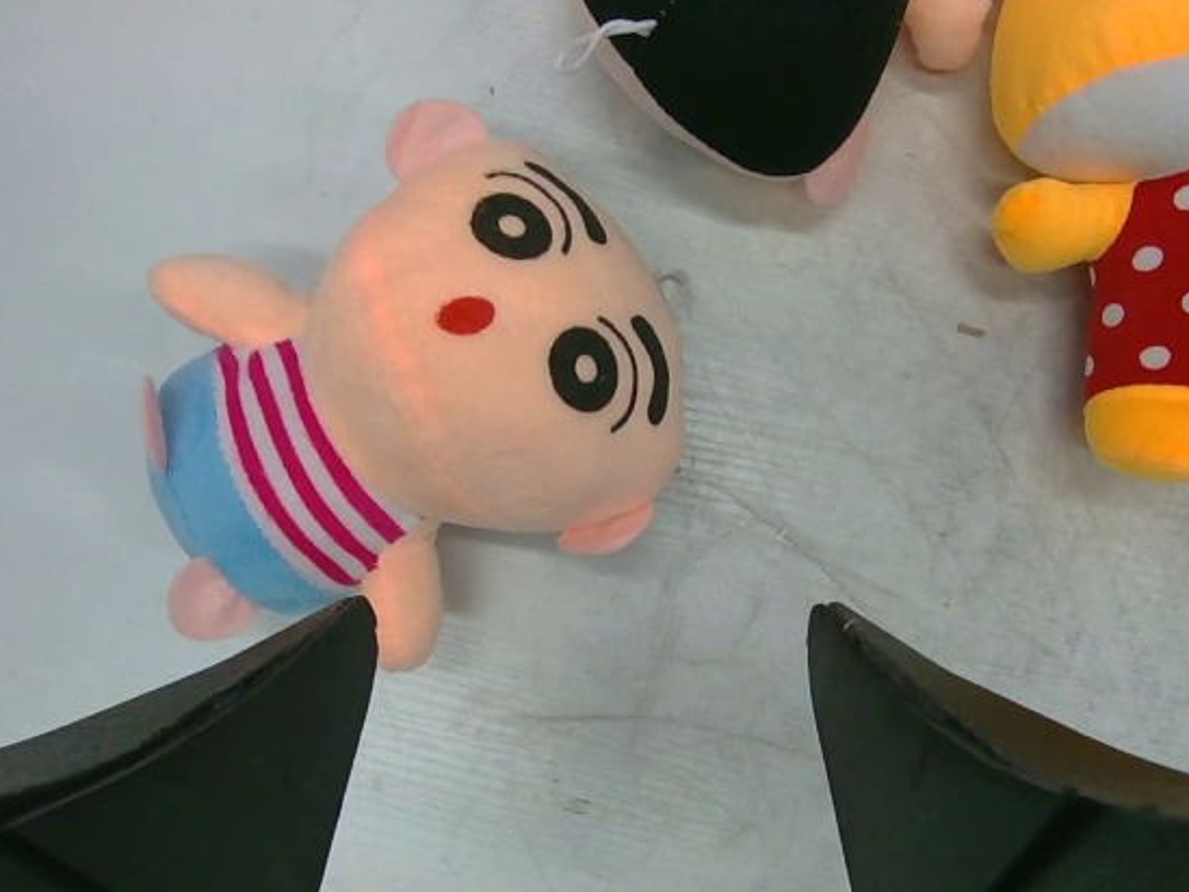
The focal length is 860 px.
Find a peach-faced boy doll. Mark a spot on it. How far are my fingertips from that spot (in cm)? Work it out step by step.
Where the fingertips would meet: pixel (594, 618), depth ≈ 14.9 cm
Peach-faced boy doll: pixel (455, 360), depth ≈ 21.6 cm
Ahead = object depth - fingertip depth = 21.6 - 14.9 = 6.7 cm
Right of the fingertips ≈ -3.8 cm
Down from the fingertips ≈ -5.8 cm
Straight-line distance = sqrt(ahead^2 + right^2 + down^2) = sqrt(6.7^2 + (-3.8)^2 + (-5.8)^2) = 9.6 cm
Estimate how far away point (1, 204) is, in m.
0.317
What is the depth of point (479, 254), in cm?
22.3
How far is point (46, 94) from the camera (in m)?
0.317
